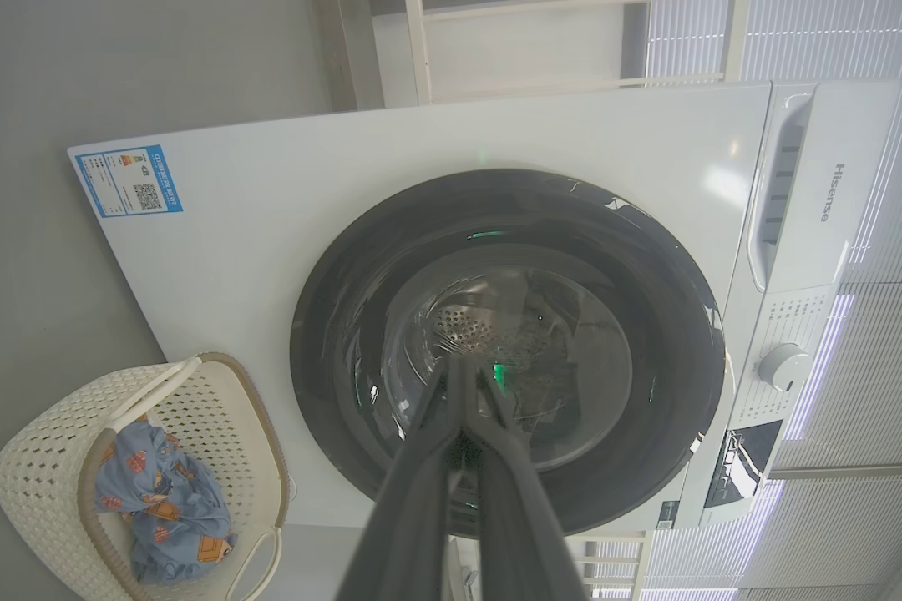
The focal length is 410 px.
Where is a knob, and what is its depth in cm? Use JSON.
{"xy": [782, 366], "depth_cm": 46.0}
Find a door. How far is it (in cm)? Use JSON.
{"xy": [332, 334], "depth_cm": 44.7}
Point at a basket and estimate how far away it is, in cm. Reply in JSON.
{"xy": [48, 451], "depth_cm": 34.0}
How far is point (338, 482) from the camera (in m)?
0.613
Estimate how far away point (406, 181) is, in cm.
39.5
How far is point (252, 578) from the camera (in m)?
0.511
